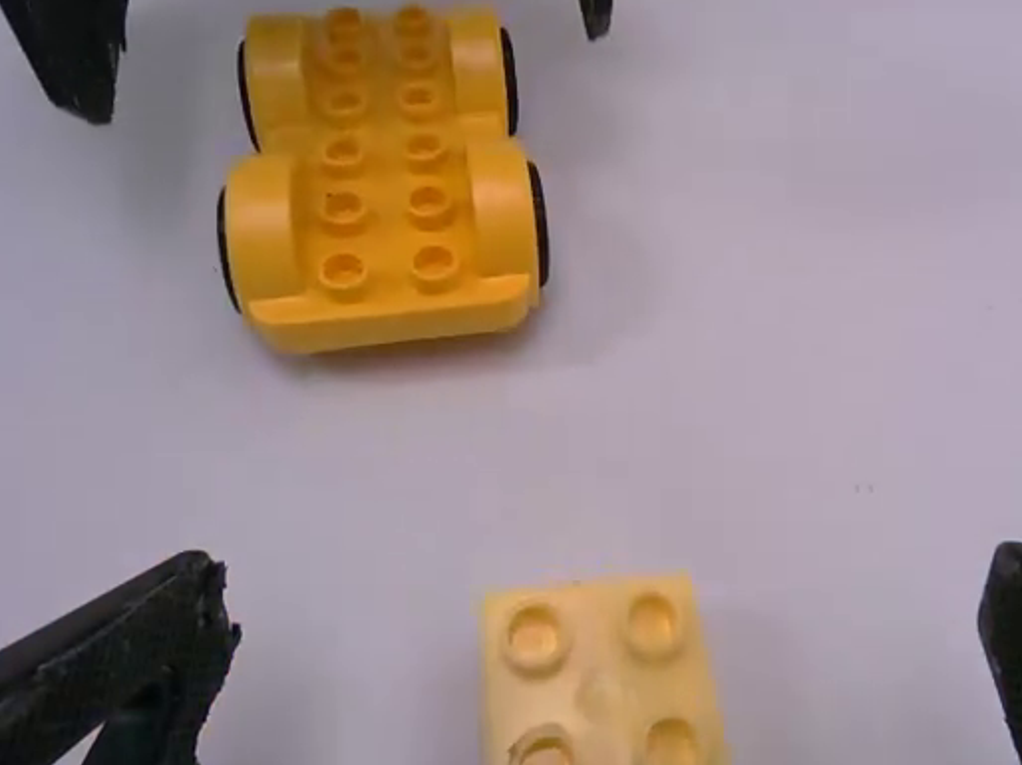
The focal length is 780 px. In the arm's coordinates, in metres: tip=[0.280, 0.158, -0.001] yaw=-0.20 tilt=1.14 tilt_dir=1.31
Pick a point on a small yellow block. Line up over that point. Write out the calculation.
Small yellow block: at (601, 686)
Where the gripper would land: (591, 636)
Gap right in the picture: about 0.001 m
Gap up in the picture: about -0.007 m
Picture right, in the arm's axes = (cos(yaw), sin(yaw)) = (cos(-0.20), sin(-0.20)) = (0.980, -0.199)
Picture up, in the arm's axes = (-sin(yaw), cos(yaw)) = (0.199, 0.980)
Move = gap right * picture right + gap up * picture up = 0.001 * (0.980, -0.199) + (-0.007) * (0.199, 0.980) = (0.000, -0.007) m
Target = tip + move = (0.280, 0.158) + (0.000, -0.007) = (0.280, 0.151) m
Distance to move = sqrt(0.000^2 + (-0.007)^2) = 0.007 m
Lined up to begin with (within 0.02 m)? 0.007 < 0.02, so yes
